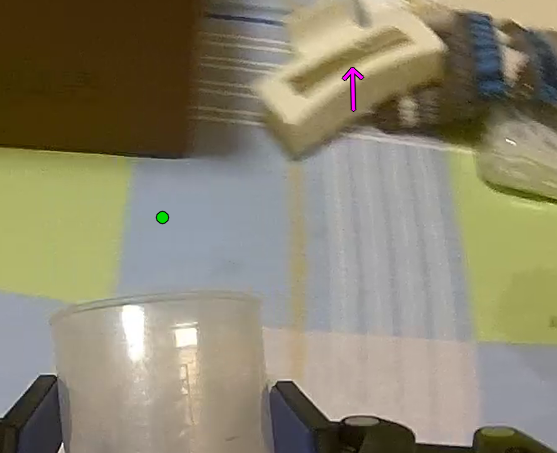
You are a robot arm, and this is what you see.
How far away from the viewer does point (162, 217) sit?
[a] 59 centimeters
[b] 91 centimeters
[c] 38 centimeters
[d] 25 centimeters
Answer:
[d]
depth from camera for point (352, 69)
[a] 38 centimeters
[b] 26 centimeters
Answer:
[b]
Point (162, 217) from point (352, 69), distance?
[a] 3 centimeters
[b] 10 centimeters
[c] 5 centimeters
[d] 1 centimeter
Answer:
[b]
